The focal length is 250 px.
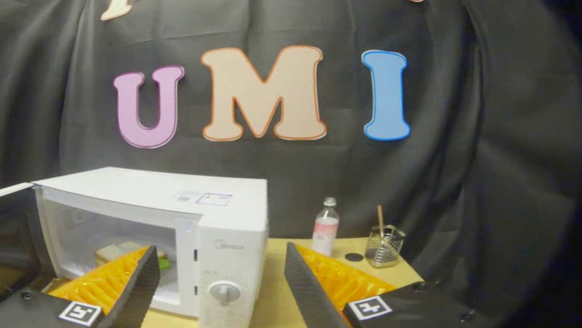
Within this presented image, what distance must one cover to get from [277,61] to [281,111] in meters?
0.17

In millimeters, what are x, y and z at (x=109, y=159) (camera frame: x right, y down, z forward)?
(-635, -8, 700)

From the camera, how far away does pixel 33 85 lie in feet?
1.60

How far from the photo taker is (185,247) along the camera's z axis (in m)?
0.28

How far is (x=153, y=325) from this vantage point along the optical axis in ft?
0.92

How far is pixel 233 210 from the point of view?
0.31m

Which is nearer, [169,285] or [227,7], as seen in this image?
[169,285]

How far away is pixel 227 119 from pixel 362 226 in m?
0.55

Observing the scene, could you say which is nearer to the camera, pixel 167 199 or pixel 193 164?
pixel 167 199

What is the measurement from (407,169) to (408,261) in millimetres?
404

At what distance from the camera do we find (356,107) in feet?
2.21

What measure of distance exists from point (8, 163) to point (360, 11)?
138.1 cm

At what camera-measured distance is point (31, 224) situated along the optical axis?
8.58 inches

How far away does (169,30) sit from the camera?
642 mm

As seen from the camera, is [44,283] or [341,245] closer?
[44,283]

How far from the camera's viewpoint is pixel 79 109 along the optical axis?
668 mm

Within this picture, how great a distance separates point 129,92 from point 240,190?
2.006 ft

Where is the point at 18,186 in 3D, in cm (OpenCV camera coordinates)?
(-42.6, 5.8, 20.7)

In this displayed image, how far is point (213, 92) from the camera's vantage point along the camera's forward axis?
2.165ft

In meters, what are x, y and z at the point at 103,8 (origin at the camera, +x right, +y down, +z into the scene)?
(-0.757, -0.788, 0.625)

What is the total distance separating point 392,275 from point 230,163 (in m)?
0.57
